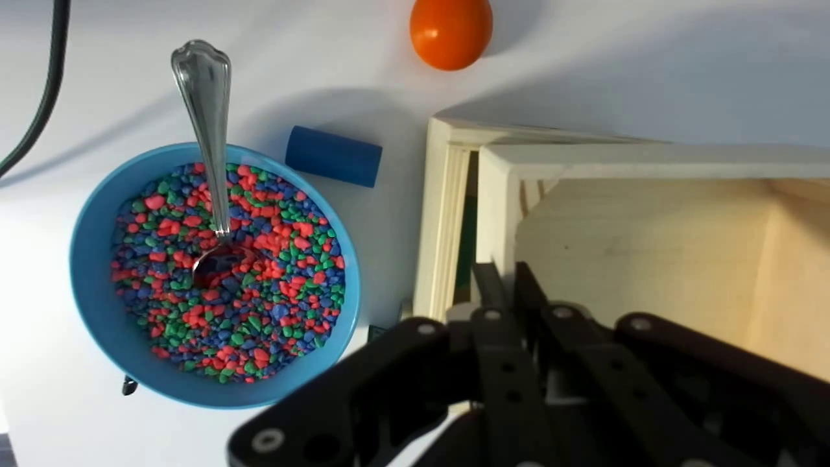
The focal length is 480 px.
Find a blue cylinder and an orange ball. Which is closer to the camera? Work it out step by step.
Blue cylinder: at (334, 155), depth ≈ 31.2 cm
Orange ball: at (451, 33), depth ≈ 28.1 cm
Comparison: 28.1 < 31.2
Closer: orange ball
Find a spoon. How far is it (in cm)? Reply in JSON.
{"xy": [205, 117], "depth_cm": 22.8}
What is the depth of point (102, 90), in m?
0.318
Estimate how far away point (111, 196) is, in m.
0.285
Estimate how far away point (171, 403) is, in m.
0.391
